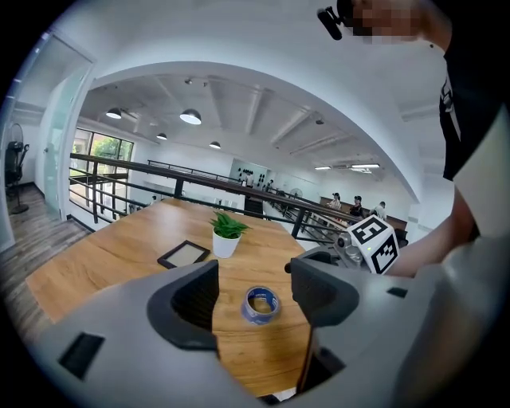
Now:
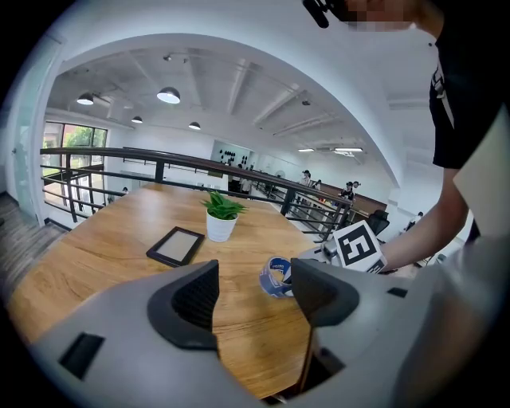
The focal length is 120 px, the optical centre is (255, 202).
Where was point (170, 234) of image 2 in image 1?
[180, 246]
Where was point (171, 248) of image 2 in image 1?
[179, 258]
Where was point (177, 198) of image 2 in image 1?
[191, 214]
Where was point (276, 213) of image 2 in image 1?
[284, 234]
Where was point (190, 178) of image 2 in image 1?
[209, 193]
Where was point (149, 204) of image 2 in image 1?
[165, 217]
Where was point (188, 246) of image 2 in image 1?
[194, 258]
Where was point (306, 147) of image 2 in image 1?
[322, 164]
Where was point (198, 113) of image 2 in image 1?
[218, 133]
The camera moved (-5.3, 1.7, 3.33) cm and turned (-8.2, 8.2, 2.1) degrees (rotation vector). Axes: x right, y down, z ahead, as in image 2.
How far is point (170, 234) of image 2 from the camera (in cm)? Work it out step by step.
Match in image 1: (180, 246)
Lens distortion: too large to triangulate
Depth ≈ 32.8 cm
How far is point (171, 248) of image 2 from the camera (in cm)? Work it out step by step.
Match in image 1: (179, 258)
Lens distortion: too large to triangulate
Depth ≈ 28.5 cm
